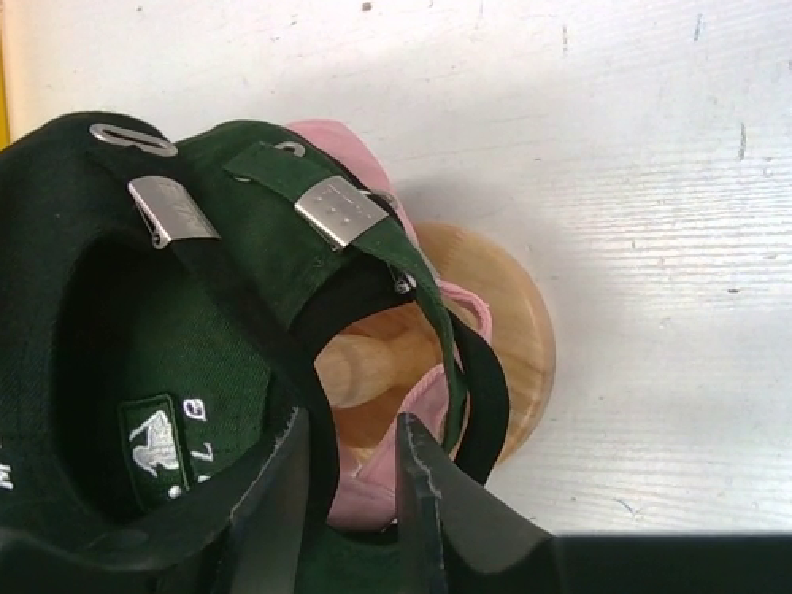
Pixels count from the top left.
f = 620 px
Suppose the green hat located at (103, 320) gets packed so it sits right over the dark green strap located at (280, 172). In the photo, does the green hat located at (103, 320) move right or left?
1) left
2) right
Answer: 2) right
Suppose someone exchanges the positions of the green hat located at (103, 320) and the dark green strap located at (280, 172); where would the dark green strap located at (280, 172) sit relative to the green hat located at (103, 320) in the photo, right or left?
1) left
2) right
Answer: 1) left
